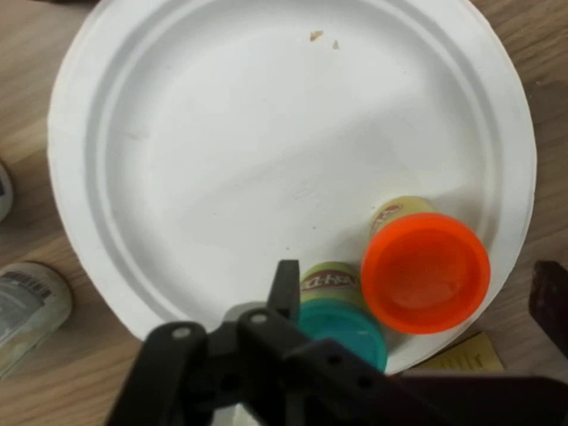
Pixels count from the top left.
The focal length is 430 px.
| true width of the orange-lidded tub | 5.0 centimetres |
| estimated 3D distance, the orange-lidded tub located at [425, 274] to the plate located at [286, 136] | 9.1 centimetres |
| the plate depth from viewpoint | 20.6 centimetres |
